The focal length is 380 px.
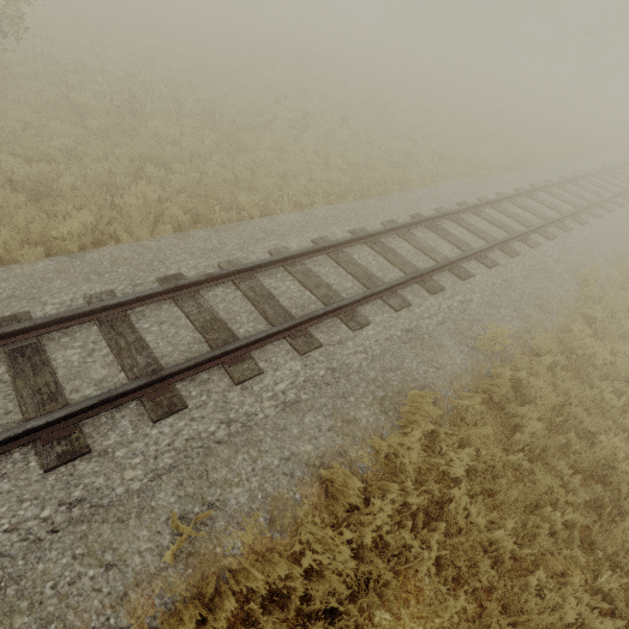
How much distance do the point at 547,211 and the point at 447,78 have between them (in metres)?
23.4

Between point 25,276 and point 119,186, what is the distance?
3.98 meters

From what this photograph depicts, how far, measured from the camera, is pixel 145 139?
11851 mm

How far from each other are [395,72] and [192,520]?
104 ft

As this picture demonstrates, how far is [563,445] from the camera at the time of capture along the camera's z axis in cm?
607

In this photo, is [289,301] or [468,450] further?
[289,301]

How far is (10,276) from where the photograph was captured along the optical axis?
6.01 m

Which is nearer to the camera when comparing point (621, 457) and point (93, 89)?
point (621, 457)

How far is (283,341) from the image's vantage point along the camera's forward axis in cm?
580

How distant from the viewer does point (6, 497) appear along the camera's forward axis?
3.59 meters

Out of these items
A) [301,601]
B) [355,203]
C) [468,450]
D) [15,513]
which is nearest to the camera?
[15,513]

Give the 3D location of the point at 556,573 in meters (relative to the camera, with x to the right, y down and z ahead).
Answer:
(3.04, 3.25, 4.59)

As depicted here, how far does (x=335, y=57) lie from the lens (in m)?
26.3

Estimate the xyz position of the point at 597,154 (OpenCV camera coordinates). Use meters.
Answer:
(14.91, -8.39, 20.55)

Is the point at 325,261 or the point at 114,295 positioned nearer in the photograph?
the point at 114,295

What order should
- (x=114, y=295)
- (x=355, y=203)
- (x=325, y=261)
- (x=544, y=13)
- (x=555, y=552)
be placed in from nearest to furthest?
1. (x=555, y=552)
2. (x=114, y=295)
3. (x=325, y=261)
4. (x=355, y=203)
5. (x=544, y=13)

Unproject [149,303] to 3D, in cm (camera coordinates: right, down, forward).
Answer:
(-246, -15, 580)

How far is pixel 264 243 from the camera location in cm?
787

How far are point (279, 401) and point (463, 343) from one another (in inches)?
143

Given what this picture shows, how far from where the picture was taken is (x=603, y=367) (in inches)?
294

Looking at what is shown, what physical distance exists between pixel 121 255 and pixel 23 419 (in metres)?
3.49

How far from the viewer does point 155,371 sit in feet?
16.1
